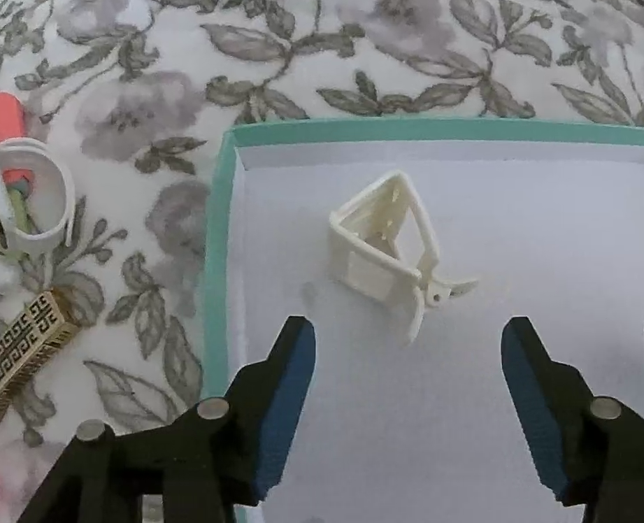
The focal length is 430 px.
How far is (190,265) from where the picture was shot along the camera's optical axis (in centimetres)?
18.1

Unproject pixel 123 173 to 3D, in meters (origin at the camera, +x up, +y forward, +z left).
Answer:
(0.040, 0.195, 0.100)

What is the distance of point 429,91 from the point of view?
0.680 feet

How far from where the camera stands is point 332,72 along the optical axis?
0.690 feet

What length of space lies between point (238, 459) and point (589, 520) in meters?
0.059

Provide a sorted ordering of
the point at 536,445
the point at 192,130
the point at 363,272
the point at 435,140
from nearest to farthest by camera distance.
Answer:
the point at 536,445 → the point at 363,272 → the point at 435,140 → the point at 192,130

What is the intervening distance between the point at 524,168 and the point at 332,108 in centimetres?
10.0

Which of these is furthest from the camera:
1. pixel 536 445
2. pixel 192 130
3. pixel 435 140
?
pixel 192 130

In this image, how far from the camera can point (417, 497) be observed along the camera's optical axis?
0.147 m

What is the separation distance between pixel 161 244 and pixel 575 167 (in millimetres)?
205

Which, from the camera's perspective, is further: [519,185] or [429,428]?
[519,185]

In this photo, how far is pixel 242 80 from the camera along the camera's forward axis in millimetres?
209

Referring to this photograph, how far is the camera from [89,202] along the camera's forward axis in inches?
7.49

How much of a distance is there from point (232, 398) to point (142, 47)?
0.222m

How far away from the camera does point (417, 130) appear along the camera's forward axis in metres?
0.171

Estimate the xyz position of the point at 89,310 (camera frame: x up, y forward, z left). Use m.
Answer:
(-0.024, 0.175, 0.107)

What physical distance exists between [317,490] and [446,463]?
0.051 metres

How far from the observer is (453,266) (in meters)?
0.174

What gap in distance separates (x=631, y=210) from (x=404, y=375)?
0.484 feet

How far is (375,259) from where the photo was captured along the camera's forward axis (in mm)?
128

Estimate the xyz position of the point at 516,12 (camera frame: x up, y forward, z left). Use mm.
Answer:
(157, 216, -117)

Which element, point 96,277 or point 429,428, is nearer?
point 429,428
